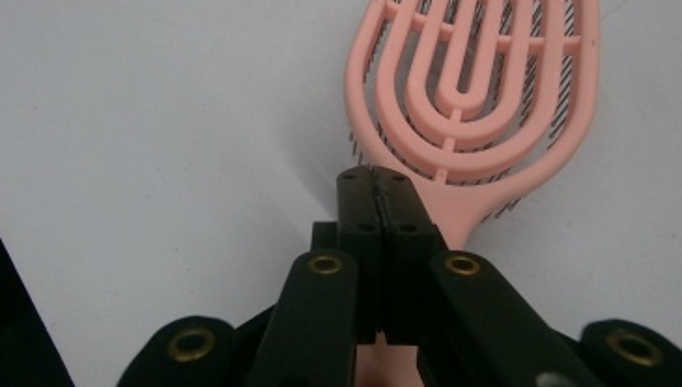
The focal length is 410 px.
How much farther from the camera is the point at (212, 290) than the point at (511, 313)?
6.4 cm

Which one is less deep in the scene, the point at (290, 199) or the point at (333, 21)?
the point at (290, 199)

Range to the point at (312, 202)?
13.9 cm

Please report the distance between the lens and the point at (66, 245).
12.9 cm

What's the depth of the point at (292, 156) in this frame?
14.7 cm

